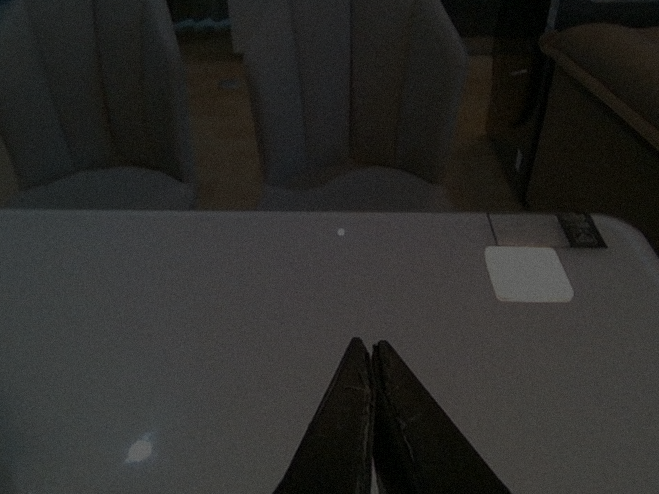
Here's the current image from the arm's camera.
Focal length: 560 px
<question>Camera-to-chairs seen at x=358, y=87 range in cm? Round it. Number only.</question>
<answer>121</answer>
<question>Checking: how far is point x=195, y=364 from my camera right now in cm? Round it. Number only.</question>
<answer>55</answer>
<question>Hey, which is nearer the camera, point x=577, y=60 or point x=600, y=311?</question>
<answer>point x=600, y=311</answer>
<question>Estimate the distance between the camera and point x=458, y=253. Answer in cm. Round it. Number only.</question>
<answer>70</answer>
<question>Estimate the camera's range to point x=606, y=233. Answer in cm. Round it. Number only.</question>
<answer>73</answer>
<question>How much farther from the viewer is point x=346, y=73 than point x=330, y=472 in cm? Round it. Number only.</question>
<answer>114</answer>
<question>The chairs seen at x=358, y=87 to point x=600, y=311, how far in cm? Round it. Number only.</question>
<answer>77</answer>
